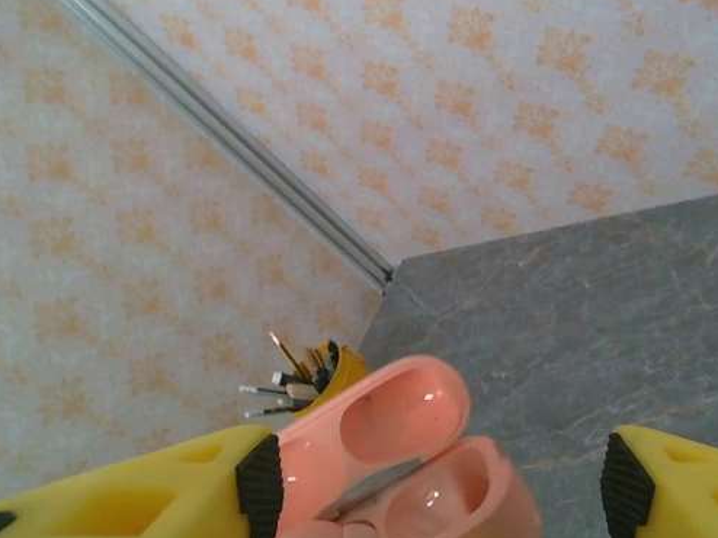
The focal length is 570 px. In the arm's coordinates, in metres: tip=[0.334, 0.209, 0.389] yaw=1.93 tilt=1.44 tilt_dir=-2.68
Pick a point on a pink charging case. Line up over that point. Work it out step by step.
Pink charging case: pixel (465, 505)
Going straight down, the gripper lands: below the picture
Offset right in the picture: about -0.017 m
Offset up in the picture: about 0.009 m
Picture right, in the arm's axes = (cos(yaw), sin(yaw)) = (cos(1.93), sin(1.93)) = (-0.352, 0.936)
Picture up, in the arm's axes = (-sin(yaw), cos(yaw)) = (-0.936, -0.352)
Move = offset right * picture right + offset up * picture up = -0.017 * (-0.352, 0.936) + 0.009 * (-0.936, -0.352) = (-0.002, -0.019) m
Target = tip + move = (0.334, 0.209) + (-0.002, -0.019) = (0.332, 0.190) m
Length of the move = sqrt((-0.002)^2 + (-0.019)^2) = 0.019 m
Already lined up (within 0.02 m)? 0.019 < 0.02, so yes
